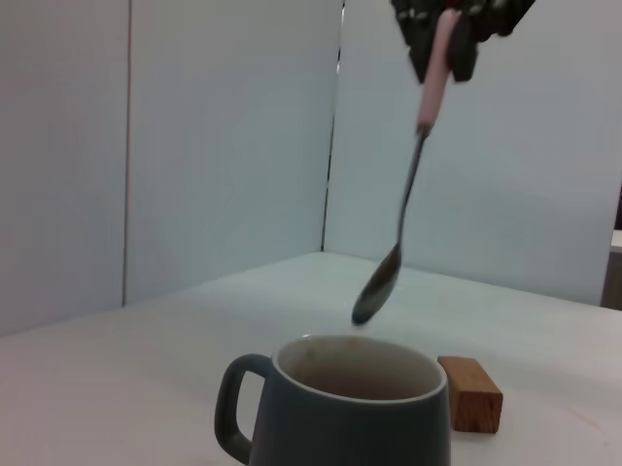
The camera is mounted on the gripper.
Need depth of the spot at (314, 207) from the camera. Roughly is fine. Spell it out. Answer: thirty-six inches
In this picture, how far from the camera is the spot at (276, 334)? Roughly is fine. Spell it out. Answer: twenty-two inches
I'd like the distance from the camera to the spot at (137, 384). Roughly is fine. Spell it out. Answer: seventeen inches
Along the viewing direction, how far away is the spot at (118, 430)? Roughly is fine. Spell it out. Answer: fourteen inches
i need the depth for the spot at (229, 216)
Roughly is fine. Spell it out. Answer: twenty-nine inches
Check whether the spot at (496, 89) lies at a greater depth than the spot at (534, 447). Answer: yes
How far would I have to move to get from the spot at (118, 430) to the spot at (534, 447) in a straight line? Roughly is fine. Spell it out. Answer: ten inches
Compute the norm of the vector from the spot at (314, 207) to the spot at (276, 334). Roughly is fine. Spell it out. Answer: fifteen inches
